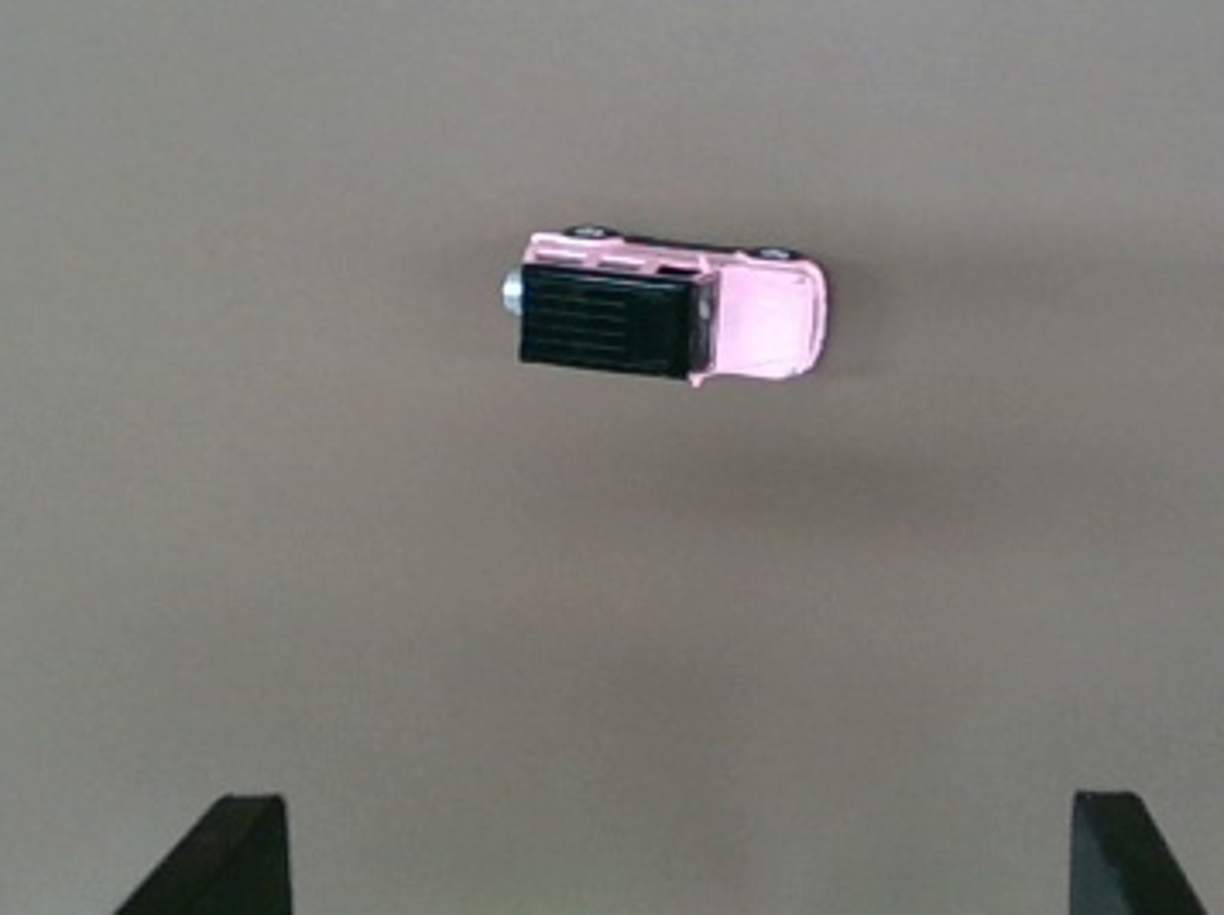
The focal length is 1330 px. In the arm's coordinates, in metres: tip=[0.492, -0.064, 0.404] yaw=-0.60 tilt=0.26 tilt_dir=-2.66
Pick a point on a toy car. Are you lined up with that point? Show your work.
Toy car: at (608, 303)
Spot straight below the gripper: (864, 159)
Error right in the picture ≈ -0.099 m
Error up in the picture ≈ -0.048 m
Picture right, in the arm's axes = (cos(yaw), sin(yaw)) = (cos(-0.60), sin(-0.60)) = (0.825, -0.565)
Picture up, in the arm's axes = (-sin(yaw), cos(yaw)) = (0.565, 0.825)
Move = error right × picture right + error up × picture up = -0.099 × (0.825, -0.565) + (-0.048) × (0.565, 0.825) = (-0.109, 0.016) m
New position = tip + move = (0.492, -0.064) + (-0.109, 0.016) = (0.383, -0.048) m
Distance to move = √((-0.109)² + 0.016²) = 0.110 m
Lined up (within 0.02 m)? 0.110 ≥ 0.02, so no
